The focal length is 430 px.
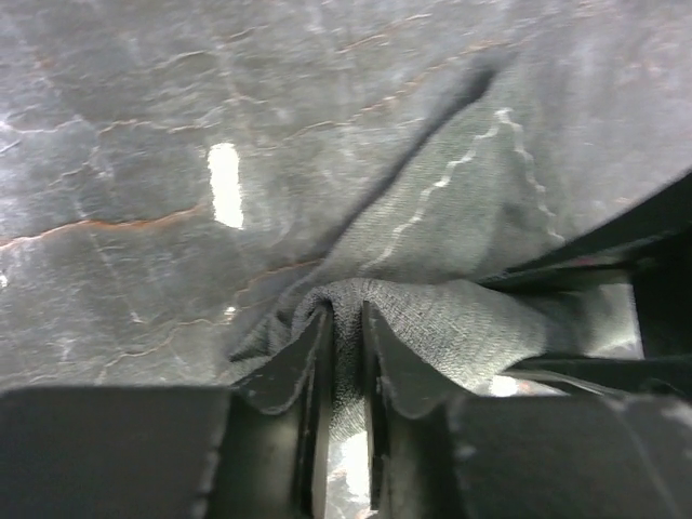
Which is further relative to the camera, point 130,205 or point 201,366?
point 201,366

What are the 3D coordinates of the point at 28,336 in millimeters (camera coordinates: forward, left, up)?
(121, 93, -22)

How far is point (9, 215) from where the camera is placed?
111 mm

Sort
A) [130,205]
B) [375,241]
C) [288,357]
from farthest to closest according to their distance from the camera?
[375,241] → [130,205] → [288,357]

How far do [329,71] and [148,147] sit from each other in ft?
0.22

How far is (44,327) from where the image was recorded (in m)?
0.12

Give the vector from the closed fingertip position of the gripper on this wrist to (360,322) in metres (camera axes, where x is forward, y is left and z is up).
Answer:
(0.003, -0.005, -0.003)

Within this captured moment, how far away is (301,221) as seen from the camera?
16.0 centimetres

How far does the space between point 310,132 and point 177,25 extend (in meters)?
0.05

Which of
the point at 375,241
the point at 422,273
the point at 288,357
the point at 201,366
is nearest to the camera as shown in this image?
the point at 288,357

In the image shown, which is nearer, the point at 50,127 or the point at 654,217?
the point at 50,127

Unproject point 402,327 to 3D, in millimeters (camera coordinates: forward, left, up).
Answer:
(162, -19, -25)

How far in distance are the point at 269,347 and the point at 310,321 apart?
0.153 feet

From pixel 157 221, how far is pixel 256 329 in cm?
5.5

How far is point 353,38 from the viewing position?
15.0 cm

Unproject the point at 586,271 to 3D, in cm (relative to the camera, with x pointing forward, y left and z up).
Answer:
(19.5, -10.9, -0.5)

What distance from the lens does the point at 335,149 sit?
0.522 feet

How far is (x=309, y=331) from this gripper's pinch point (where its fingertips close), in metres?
0.04

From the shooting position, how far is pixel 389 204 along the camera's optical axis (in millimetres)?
178

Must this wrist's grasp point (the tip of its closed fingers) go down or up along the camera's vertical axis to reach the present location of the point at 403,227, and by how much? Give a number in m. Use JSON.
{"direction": "up", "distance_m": 0.033}

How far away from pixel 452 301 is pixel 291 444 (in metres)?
0.14

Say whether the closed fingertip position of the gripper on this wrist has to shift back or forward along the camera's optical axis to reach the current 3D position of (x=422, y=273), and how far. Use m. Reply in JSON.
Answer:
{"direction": "forward", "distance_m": 0.053}

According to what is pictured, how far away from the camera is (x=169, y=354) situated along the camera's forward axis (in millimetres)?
146

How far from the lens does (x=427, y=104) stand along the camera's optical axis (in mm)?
177

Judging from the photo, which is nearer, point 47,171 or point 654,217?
point 47,171

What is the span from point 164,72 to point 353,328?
0.327 feet

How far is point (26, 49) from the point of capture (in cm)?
10.3
